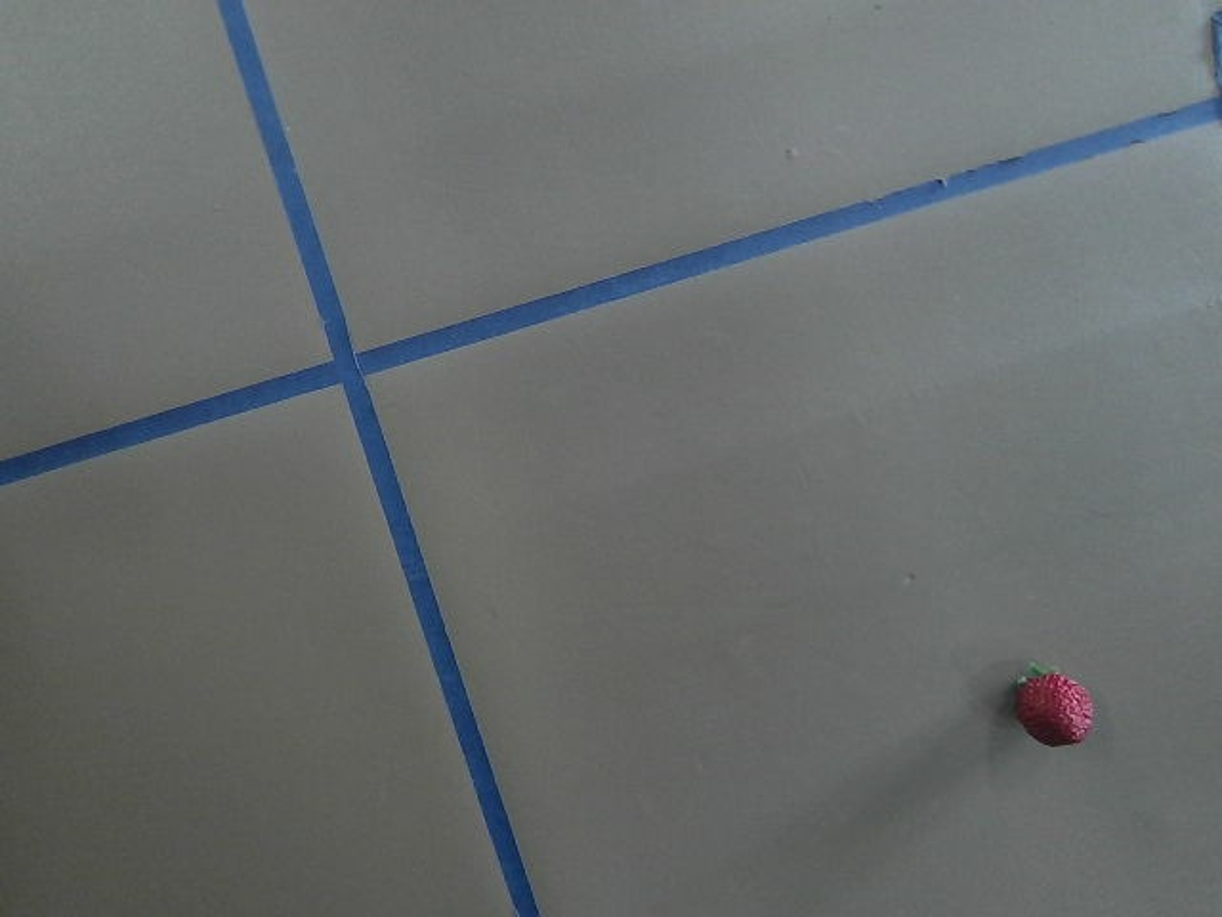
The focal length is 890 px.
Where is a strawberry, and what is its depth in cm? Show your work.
Pixel: (1054, 705)
Endpoints: (1037, 740), (1068, 678)
Apparent size = √((1068 - 1037)² + (740 - 678)²) = 69 px
Actual size ≈ 2.9 cm
Distance from the camera = focal length × actual size / apparent size = 890 × 2.9 / 69 = 37.4 cm
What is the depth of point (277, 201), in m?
0.369
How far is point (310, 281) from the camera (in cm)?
37.1
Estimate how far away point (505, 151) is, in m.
0.372
